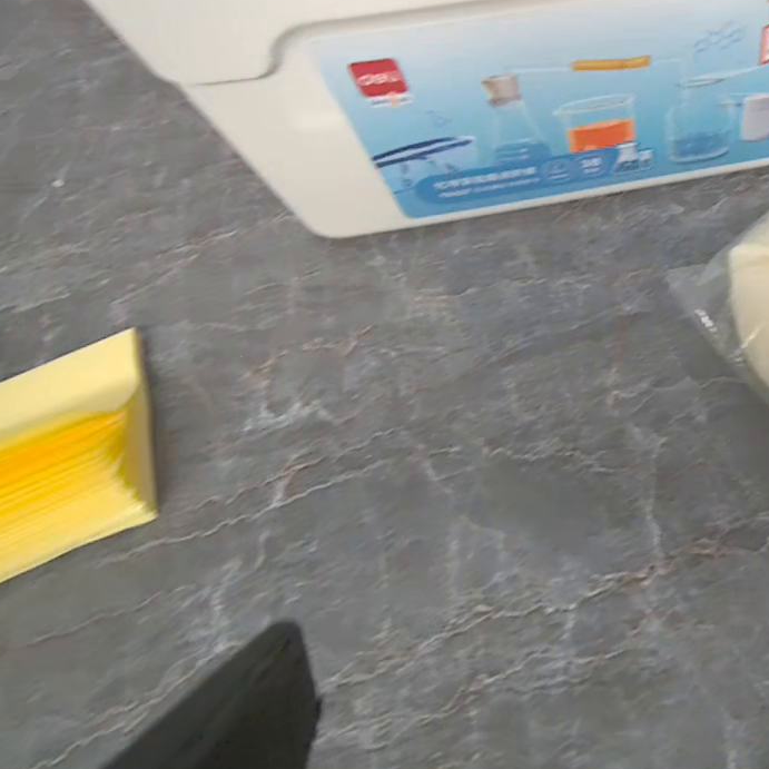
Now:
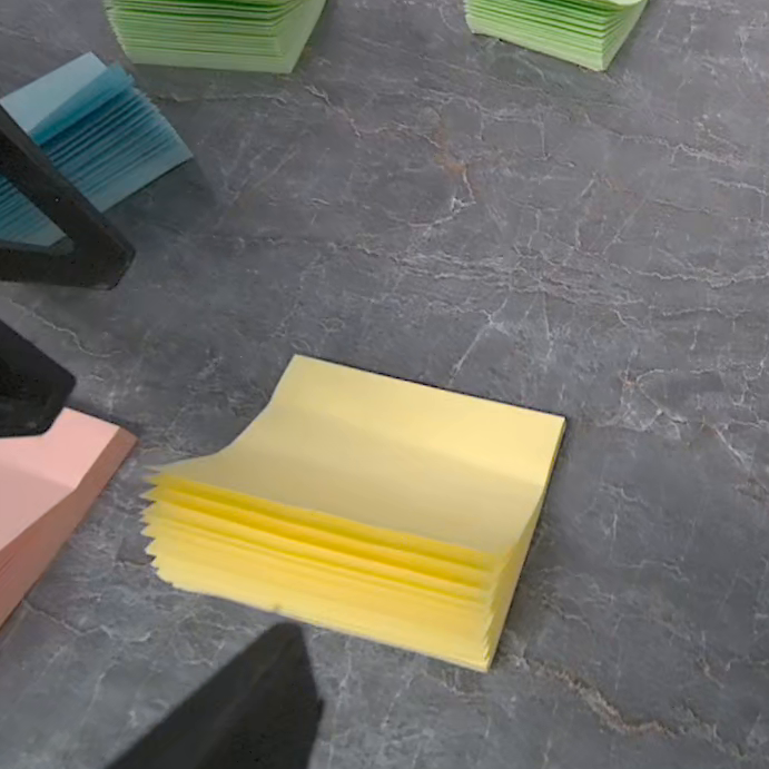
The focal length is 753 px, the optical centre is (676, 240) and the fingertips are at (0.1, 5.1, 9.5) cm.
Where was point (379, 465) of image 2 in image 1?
out of view
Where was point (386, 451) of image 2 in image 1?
out of view
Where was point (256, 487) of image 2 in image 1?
out of view
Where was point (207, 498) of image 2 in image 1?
out of view
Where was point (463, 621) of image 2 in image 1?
out of view
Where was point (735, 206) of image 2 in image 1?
[140, 584]
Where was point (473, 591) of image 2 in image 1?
out of view
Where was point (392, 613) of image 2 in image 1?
out of view
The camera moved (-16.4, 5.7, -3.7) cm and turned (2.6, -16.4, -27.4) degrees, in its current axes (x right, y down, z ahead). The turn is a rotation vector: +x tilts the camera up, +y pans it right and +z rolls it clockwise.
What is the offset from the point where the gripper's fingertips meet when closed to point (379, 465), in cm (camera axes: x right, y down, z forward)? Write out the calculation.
Match in image 1: out of view, so can't triangulate
Depth by eye ≈ 26.2 cm
Right of the camera ≈ -10.4 cm
Down from the camera ≈ 7.3 cm
From the fingertips = (right, down, depth) − fingertips = (-10.4, 7.3, 26.2) − (0.1, 5.1, 9.5) = (-10.5, 2.2, 16.7) cm
Between the fingers? no
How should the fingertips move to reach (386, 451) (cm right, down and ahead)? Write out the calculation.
Match in image 1: out of view, so can't triangulate
Depth by eye ≈ 26.5 cm
Right of the camera ≈ -10.3 cm
Down from the camera ≈ 6.9 cm
From the fingertips = (right, down, depth) − fingertips = (-10.3, 6.9, 26.5) − (0.1, 5.1, 9.5) = (-10.4, 1.8, 17.0) cm
Between the fingers? no
